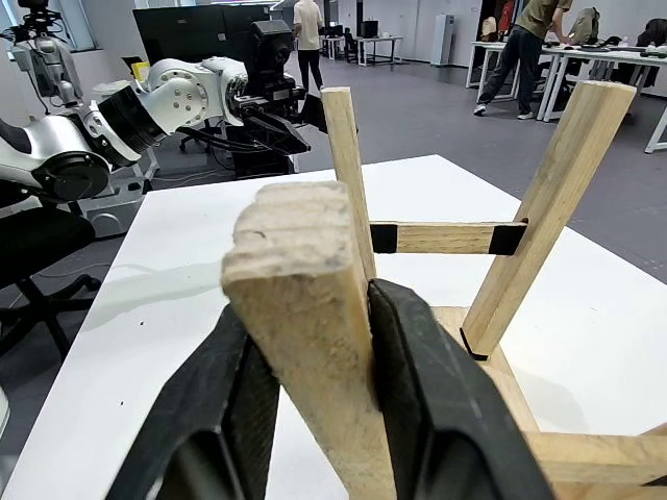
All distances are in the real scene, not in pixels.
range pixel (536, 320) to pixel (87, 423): 18 inches.
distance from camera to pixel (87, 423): 11 inches.
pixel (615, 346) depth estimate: 13 inches.
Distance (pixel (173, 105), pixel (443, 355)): 16 inches.
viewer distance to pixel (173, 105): 14 inches.
